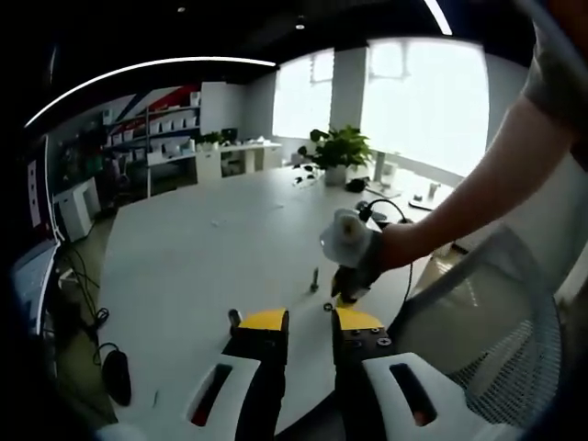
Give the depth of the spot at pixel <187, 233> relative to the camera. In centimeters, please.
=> 56.0 cm
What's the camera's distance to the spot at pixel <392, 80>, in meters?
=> 2.074 m
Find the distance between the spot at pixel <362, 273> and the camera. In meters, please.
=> 0.275 m
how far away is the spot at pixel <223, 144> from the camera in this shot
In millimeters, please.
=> 3341 mm
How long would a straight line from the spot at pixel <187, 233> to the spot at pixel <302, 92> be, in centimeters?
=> 408.3 cm
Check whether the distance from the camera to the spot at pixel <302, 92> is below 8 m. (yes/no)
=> Yes
